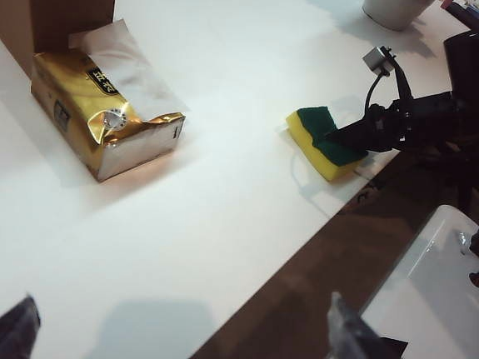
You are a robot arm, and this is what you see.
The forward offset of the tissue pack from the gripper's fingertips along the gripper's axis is 0.26 meters.
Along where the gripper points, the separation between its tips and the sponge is 0.35 meters.
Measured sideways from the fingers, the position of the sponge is 0.15 meters right.
